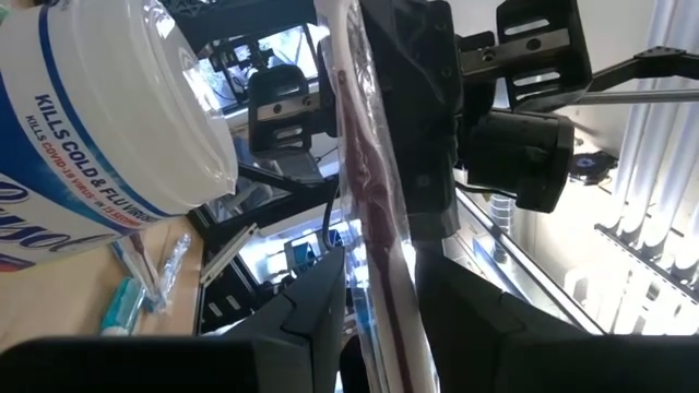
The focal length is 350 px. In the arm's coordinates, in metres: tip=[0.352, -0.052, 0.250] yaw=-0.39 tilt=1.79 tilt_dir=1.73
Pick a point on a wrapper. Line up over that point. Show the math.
Wrapper: at (389, 294)
Where the gripper would land: left of the image
Error right in the image ≈ 0.008 m
Error up in the image ≈ -0.007 m
Image right, in the arm's axes = (cos(yaw), sin(yaw)) = (cos(-0.39), sin(-0.39)) = (0.925, -0.380)
Image up, in the arm's axes = (-sin(yaw), cos(yaw)) = (0.380, 0.925)
Move = error right * image right + error up * image up = 0.008 * (0.925, -0.380) + (-0.007) * (0.380, 0.925) = (0.005, -0.010) m
Goal = tip + move = (0.352, -0.052) + (0.005, -0.010) = (0.357, -0.062) m
Distance to move = sqrt(0.005^2 + (-0.010)^2) = 0.011 m
Lined up before moving (within 0.02 m)? 0.011 < 0.02, so yes
